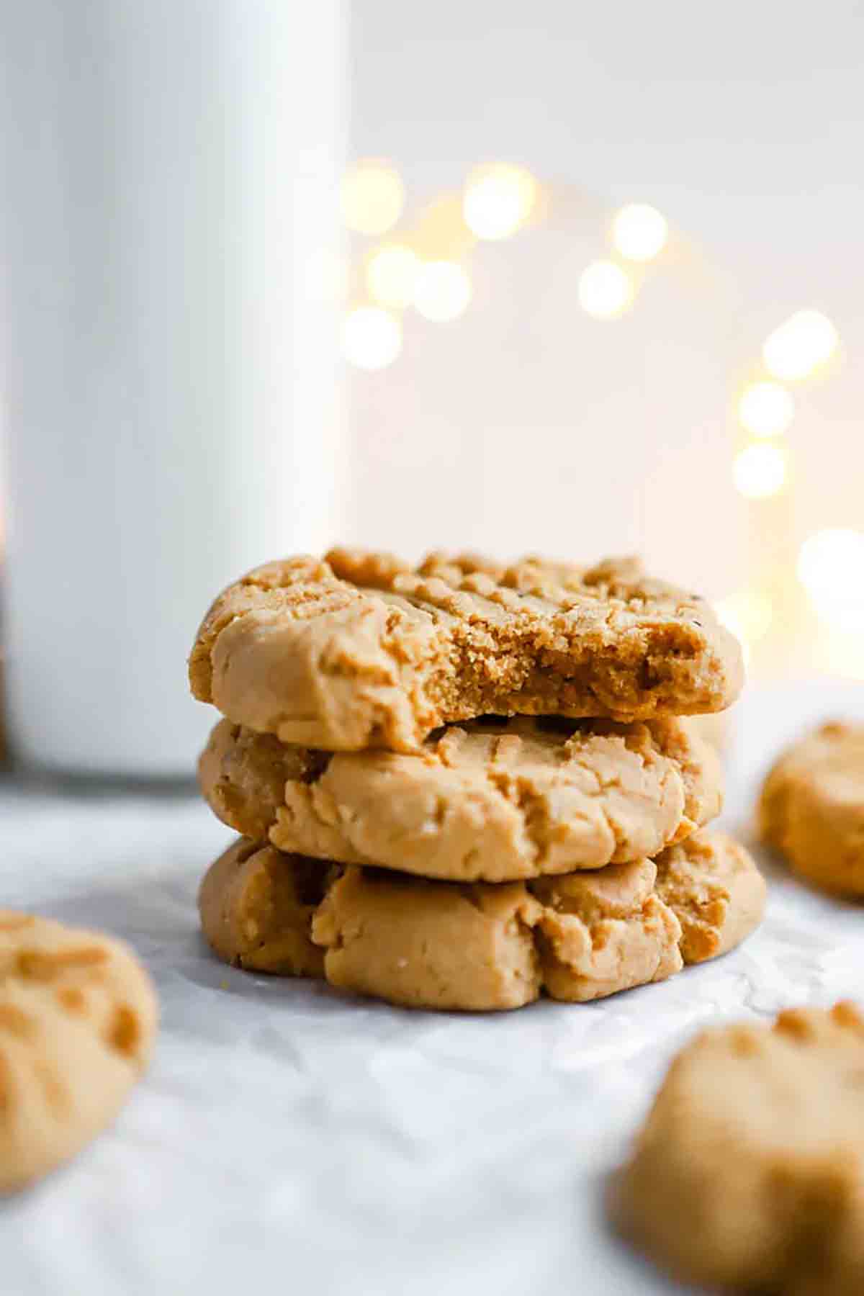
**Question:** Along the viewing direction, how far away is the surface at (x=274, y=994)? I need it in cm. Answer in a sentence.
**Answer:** The camera is 24.5 cm from the surface at (x=274, y=994).

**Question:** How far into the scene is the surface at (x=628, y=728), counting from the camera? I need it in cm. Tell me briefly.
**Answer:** About 25.6 cm from the camera.

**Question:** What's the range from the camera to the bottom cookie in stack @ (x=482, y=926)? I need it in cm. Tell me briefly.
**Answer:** Estimated at 23.7 cm.

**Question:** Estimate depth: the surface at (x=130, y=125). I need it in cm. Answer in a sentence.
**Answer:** It's 32.2 cm away.

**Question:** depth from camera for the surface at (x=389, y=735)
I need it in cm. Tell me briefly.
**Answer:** 23.7 cm or so.

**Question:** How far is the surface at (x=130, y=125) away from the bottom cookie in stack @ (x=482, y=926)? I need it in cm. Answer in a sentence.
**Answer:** It's about 14.8 cm.

